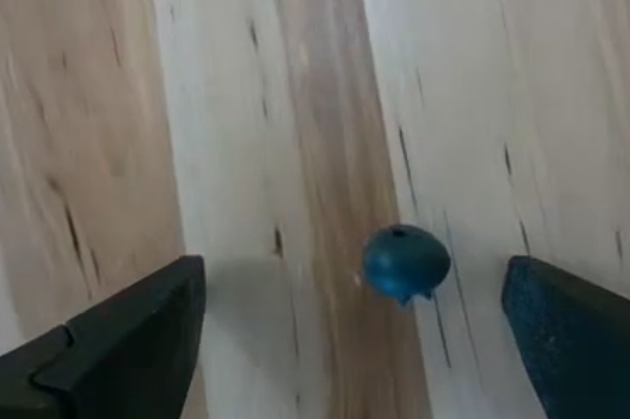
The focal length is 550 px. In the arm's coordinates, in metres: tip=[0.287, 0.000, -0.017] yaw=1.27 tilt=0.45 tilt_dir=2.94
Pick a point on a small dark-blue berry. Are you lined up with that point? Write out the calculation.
Small dark-blue berry: at (406, 261)
Where the gripper would land: (370, 285)
Error right in the image ≈ 0.006 m
Error up in the image ≈ 0.005 m
Image right, in the arm's axes = (cos(yaw), sin(yaw)) = (cos(1.27), sin(1.27)) = (0.296, 0.955)
Image up, in the arm's axes = (-sin(yaw), cos(yaw)) = (-0.955, 0.296)
Move = error right * image right + error up * image up = 0.006 * (0.296, 0.955) + 0.005 * (-0.955, 0.296) = (-0.003, 0.007) m
New position = tip + move = (0.287, 0.000) + (-0.003, 0.007) = (0.284, 0.007) m
Length of the move = sqrt((-0.003)^2 + 0.007^2) = 0.008 m
Lined up (within 0.02 m)? 0.008 < 0.02, so yes
